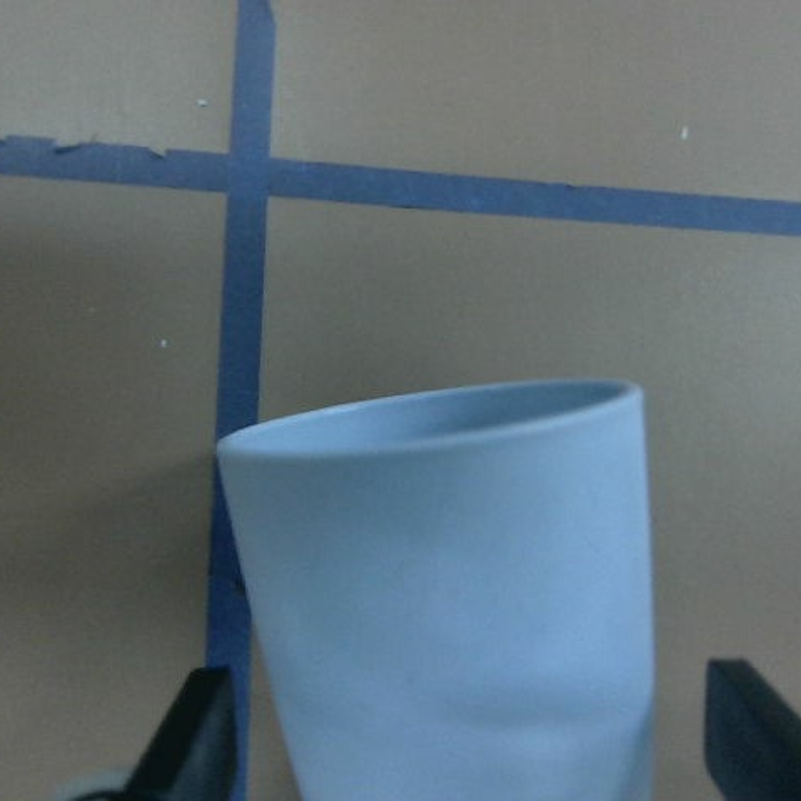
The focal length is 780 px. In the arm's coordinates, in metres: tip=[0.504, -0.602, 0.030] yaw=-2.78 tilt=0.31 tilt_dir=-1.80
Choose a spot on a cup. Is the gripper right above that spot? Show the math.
Cup: at (446, 586)
Spot straight below the gripper: (464, 682)
Offset right in the picture ≈ -0.005 m
Offset up in the picture ≈ 0.020 m
Picture right, in the arm's axes = (cos(yaw), sin(yaw)) = (cos(-2.78), sin(-2.78)) = (-0.935, -0.354)
Picture up, in the arm's axes = (-sin(yaw), cos(yaw)) = (0.354, -0.935)
Move = offset right × picture right + offset up × picture up = -0.005 × (-0.935, -0.354) + 0.020 × (0.354, -0.935) = (0.012, -0.017) m
Target = tip + move = (0.504, -0.602) + (0.012, -0.017) = (0.516, -0.619) m
Length of the move = √(0.012² + (-0.017)²) = 0.021 m
Lined up (within 0.02 m)? 0.021 ≥ 0.02, so no
